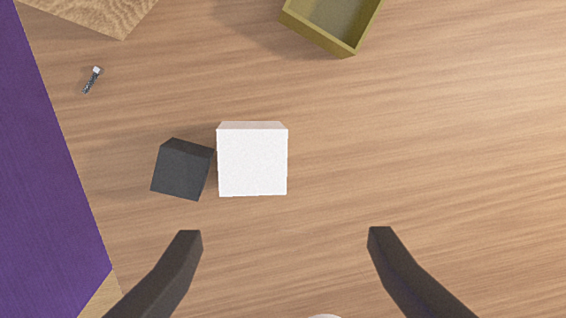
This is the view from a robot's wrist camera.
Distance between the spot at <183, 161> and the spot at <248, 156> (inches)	2.3
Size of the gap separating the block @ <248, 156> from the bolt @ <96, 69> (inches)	4.4
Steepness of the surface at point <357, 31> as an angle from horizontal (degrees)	89
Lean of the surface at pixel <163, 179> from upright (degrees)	90
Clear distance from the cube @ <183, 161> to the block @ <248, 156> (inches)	0.3
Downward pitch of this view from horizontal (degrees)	73
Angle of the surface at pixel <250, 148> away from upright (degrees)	90
